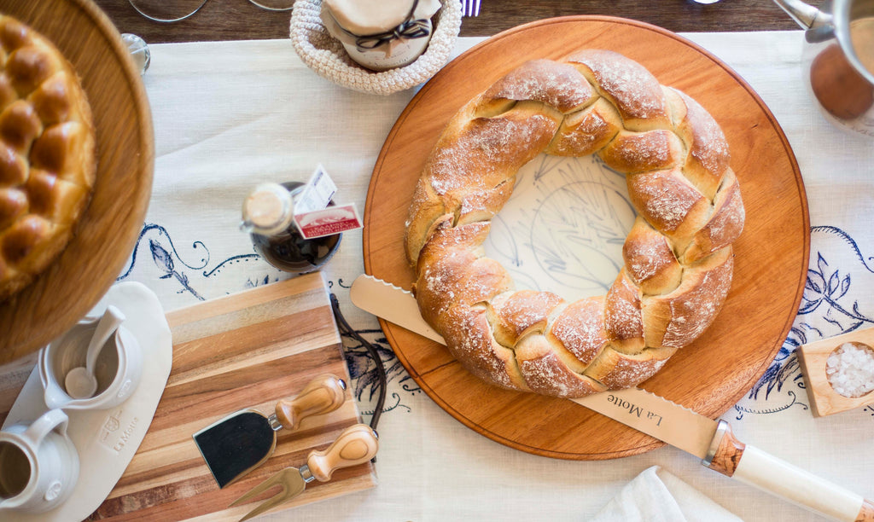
How far does the braided bread wreath lie from the point of view of this shot? (in centimetres)
61.0

Please report the distance between the lens and the cheese slicer at (261, 430). (in centimetres)
64.3

How far from the spot at (661, 155) is the cheese slicer at (261, 430)? (in centimetres)
39.1

Find the depth of the spot at (661, 155). (in centimetres)
61.3

